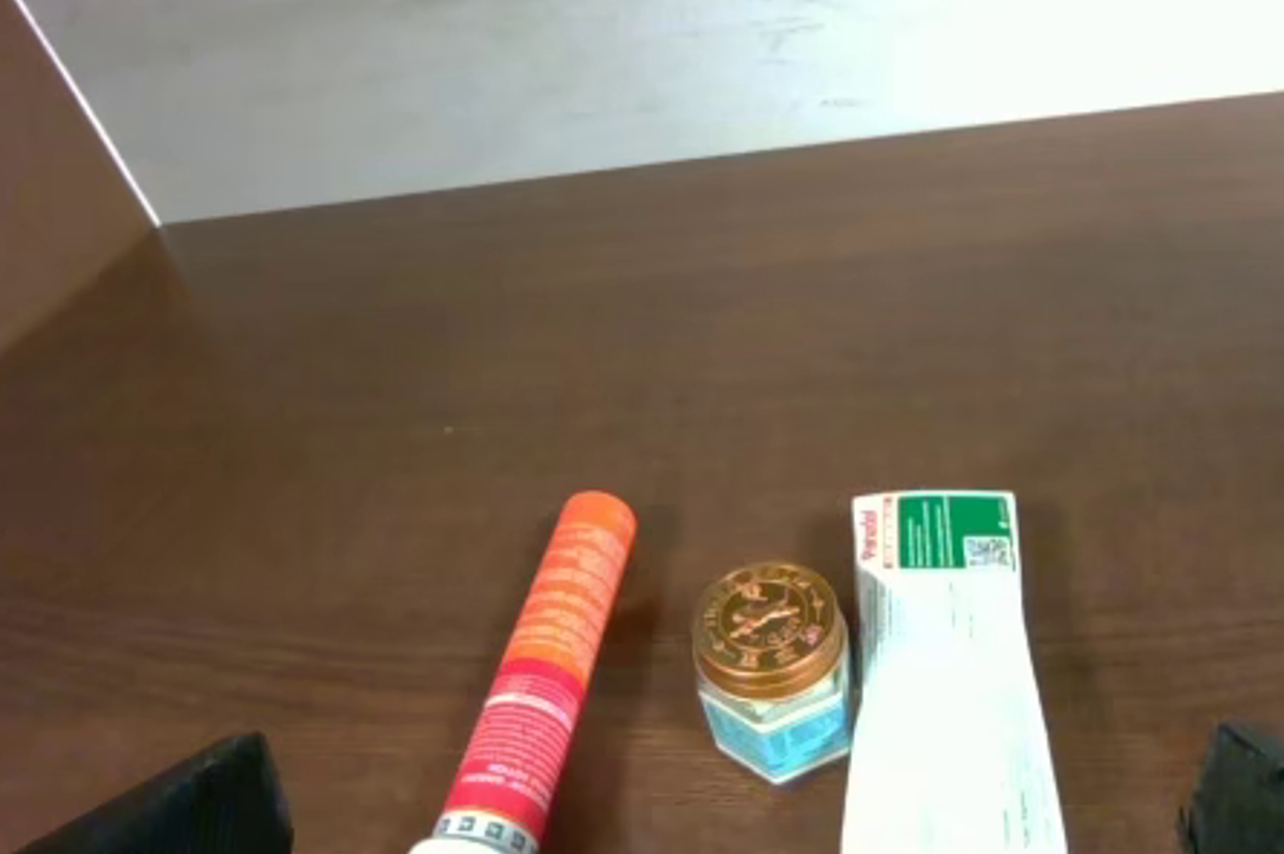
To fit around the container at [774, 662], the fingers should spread 3.9 cm.
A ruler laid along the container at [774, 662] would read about 6.1 cm.
